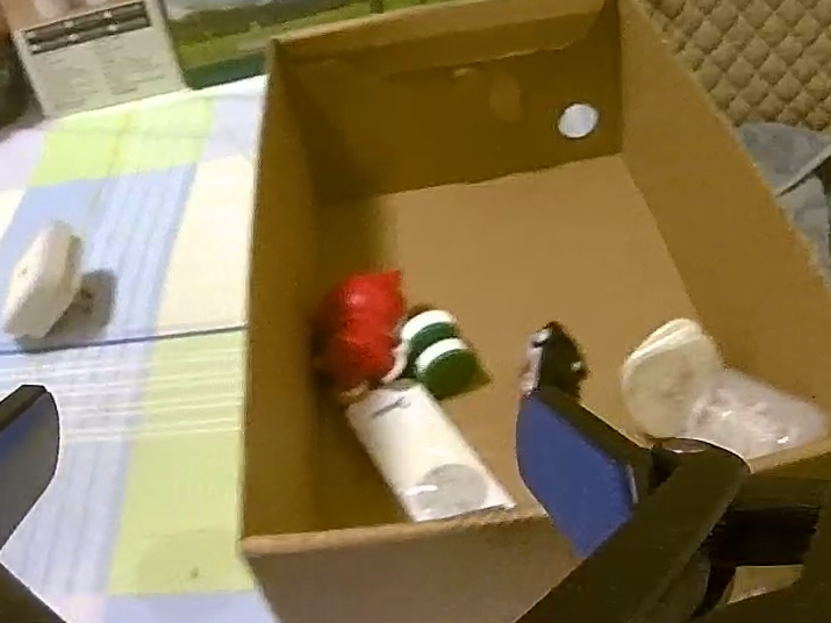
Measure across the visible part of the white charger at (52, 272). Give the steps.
True size ≈ 7.9 cm
Edges: (8, 336), (80, 233)
Apparent size = √((80 - 8)² + (336 - 233)²) = 126 px
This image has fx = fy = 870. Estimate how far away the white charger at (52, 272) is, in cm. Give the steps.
Depth = focal length × true size / apparent size = 870 × 7.9 / 126 = 54.5 cm
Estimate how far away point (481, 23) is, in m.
0.49
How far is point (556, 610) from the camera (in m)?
0.06
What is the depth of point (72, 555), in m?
0.40
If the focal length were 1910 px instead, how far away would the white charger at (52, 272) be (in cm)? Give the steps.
Depth = focal length × true size / apparent size = 1910 × 7.9 / 126 = 119.8 cm
